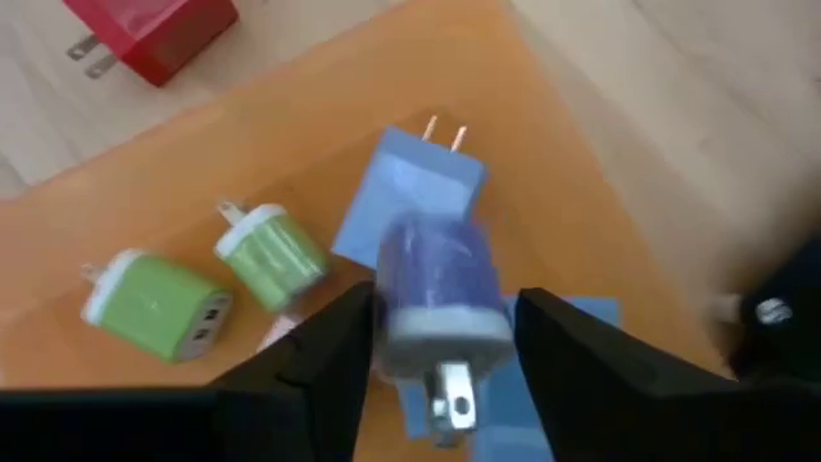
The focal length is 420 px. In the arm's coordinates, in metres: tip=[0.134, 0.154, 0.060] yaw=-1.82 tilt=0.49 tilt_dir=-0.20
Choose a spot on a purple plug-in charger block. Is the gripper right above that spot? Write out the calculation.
Purple plug-in charger block: pixel (436, 289)
Going straight down, the gripper lands at: (448, 298)
Error right in the picture ≈ -0.004 m
Error up in the picture ≈ 0.003 m
Picture right, in the arm's axes = (cos(yaw), sin(yaw)) = (cos(-1.82), sin(-1.82)) = (-0.247, -0.969)
Picture up, in the arm's axes = (-sin(yaw), cos(yaw)) = (0.969, -0.247)
Move = error right * picture right + error up * picture up = -0.004 * (-0.247, -0.969) + 0.003 * (0.969, -0.247) = (0.004, 0.003) m
Target = tip + move = (0.134, 0.154) + (0.004, 0.003) = (0.138, 0.157) m
Distance to move = sqrt(0.004^2 + 0.003^2) = 0.005 m
Lined up (within 0.02 m)? 0.005 < 0.02, so yes
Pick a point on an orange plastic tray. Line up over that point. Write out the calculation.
Orange plastic tray: pixel (552, 167)
Going straight down, the gripper lands at: (448, 298)
Error right in the picture ≈ 0.054 m
Error up in the picture ≈ 0.057 m
Picture right, in the arm's axes = (cos(yaw), sin(yaw)) = (cos(-1.82), sin(-1.82)) = (-0.247, -0.969)
Picture up, in the arm's axes = (-sin(yaw), cos(yaw)) = (0.969, -0.247)
Move = error right * picture right + error up * picture up = 0.054 * (-0.247, -0.969) + 0.057 * (0.969, -0.247) = (0.042, -0.066) m
Target = tip + move = (0.134, 0.154) + (0.042, -0.066) = (0.176, 0.088) m
Distance to move = sqrt(0.042^2 + (-0.066)^2) = 0.078 m
Already lined up (within 0.02 m)? 0.078 >= 0.02, so no
